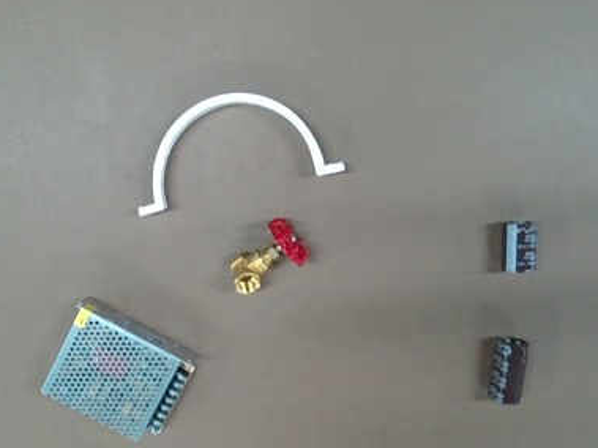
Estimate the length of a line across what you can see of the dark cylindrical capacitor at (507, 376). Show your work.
Actual size ≈ 6.6 cm
Edges: (504, 403), (512, 337)
Size in pixels = sqrt((512 - 504)^2 + (403 - 337)^2) = 66 px
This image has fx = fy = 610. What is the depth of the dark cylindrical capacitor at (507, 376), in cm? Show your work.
Distance from the camera = focal length * actual size / size in pixels = 610 * 6.6 / 66 = 61.0 cm
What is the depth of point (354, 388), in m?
0.628
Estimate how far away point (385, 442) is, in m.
0.637
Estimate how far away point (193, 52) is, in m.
0.576
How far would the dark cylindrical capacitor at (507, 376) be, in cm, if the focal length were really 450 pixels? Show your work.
Distance from the camera = focal length * actual size / size in pixels = 450 * 6.6 / 66 = 45.0 cm
